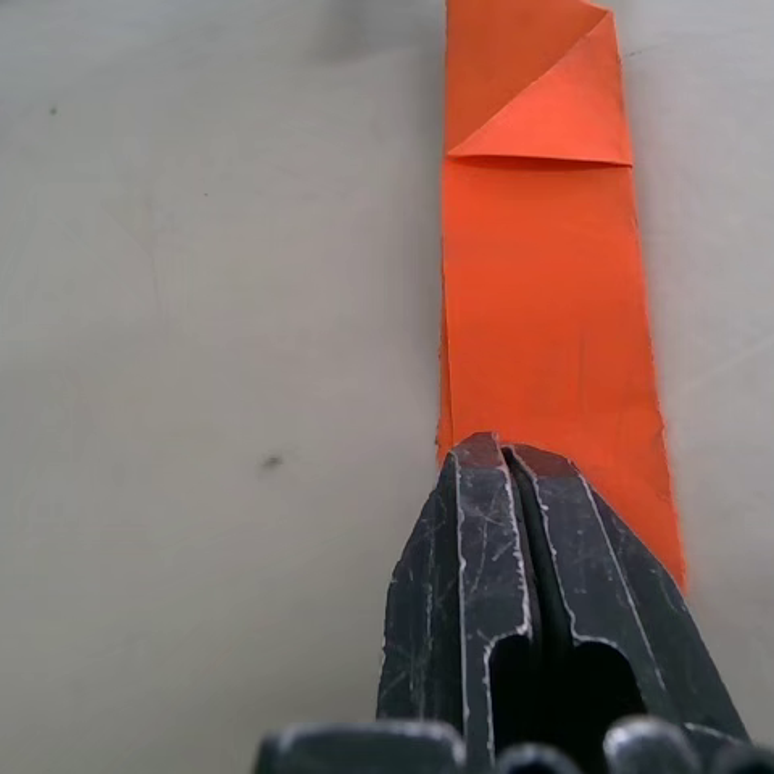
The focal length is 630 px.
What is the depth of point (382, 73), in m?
0.147
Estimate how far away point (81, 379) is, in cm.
11.8
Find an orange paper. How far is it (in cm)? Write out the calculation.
Pixel: (549, 366)
Edge pixels: (444, 306), (644, 281)
Size in pixels = √((644 - 444)² + (306 - 281)²) = 202 px
Actual size ≈ 3.5 cm
Distance from the camera = focal length × actual size / size in pixels = 630 × 3.5 / 202 = 10.9 cm
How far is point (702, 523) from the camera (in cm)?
9.6
